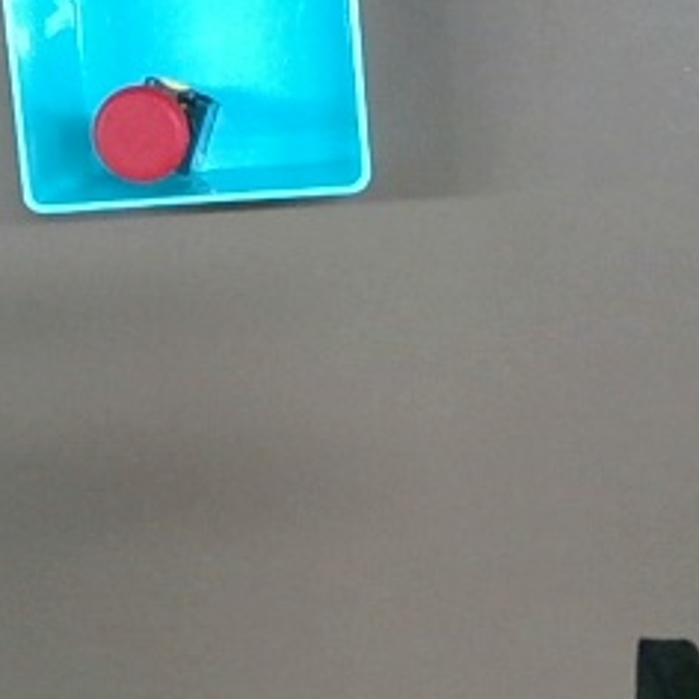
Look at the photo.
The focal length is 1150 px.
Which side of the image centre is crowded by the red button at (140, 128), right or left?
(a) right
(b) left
(b)
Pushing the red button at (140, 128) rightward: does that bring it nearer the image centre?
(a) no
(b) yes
(b)
